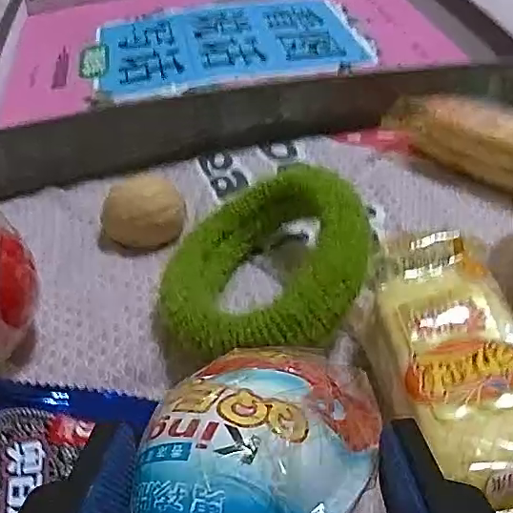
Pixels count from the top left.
Operator: Taking error as where the robot ended minus where it should be, in image x increasing rightward: if it should be at the walnut but ended at the Oreo pack at (14, 466), is the error positive or negative?
Robot: negative
Operator: Which side edge, left or right, would the green scrunchie leave the frame through if it took the shortest horizontal path out?
Robot: right
Operator: If the biscuit pack at (491, 142) were packed so it is in the same image column as the green scrunchie, would that mean pushing it left?
Robot: yes
Operator: Reading the image from its top edge downward, does the Oreo pack at (14, 466) come after the green scrunchie?
Robot: yes
Operator: If this photo were mirrored top-to-bottom, would the yellow snack pack at (472, 361) appear on the left or right of the walnut?
Robot: right
Operator: To slide the biscuit pack at (491, 142) to the nearest side edge of the photo, which way should it move, right or left?
Robot: right
